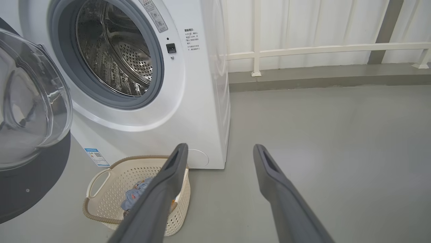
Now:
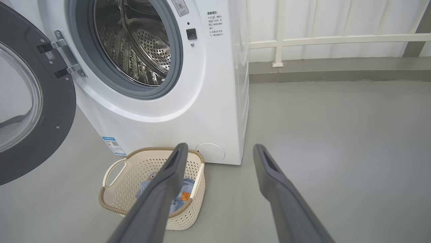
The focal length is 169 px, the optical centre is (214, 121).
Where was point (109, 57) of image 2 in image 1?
[92, 69]
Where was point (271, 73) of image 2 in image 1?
[251, 82]
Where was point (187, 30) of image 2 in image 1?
[167, 45]
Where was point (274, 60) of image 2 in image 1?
[252, 70]
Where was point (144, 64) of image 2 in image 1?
[126, 76]
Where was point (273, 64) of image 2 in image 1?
[252, 74]
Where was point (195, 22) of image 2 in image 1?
[174, 38]
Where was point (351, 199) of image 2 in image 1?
[325, 194]
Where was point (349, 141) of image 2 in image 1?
[321, 142]
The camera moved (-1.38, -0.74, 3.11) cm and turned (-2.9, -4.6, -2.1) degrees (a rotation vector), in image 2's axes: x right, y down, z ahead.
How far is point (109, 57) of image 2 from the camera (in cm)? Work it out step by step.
Same point in image 1: (92, 69)
Lens distortion: small
Without the rotation = (92, 69) rotated by (2.9, 4.6, 2.1) degrees = (112, 58)
Shift in x = 112 − 109 = 3 px, too small to triangulate
Depth by eye ≈ 51.3 cm
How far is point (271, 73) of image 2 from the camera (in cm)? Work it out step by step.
Same point in image 1: (251, 82)
Lens distortion: small
Without the rotation = (251, 82) rotated by (2.9, 4.6, 2.1) degrees = (268, 74)
Shift in x = 268 − 271 = -3 px, too small to triangulate
Depth by eye ≈ 107.5 cm
